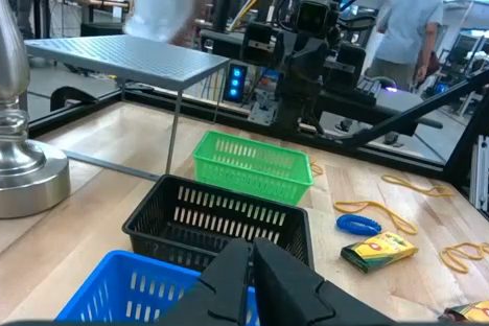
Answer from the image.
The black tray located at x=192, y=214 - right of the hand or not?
No
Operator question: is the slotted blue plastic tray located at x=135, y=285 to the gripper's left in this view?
Yes
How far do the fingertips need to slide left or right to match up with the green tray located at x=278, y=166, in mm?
Right 75 mm
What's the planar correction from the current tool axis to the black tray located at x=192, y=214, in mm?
Left 40 mm; down 92 mm
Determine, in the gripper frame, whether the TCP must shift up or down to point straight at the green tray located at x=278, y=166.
Down
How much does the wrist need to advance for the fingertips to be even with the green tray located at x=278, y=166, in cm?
Roughly 39.2 cm
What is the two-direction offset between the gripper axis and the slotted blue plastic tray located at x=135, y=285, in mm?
Left 70 mm; down 88 mm
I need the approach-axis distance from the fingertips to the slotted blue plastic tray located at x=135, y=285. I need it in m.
Roughly 0.104 m
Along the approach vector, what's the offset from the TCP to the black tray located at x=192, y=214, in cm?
Roughly 23.7 cm
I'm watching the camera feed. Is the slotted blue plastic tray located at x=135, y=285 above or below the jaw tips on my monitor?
Below
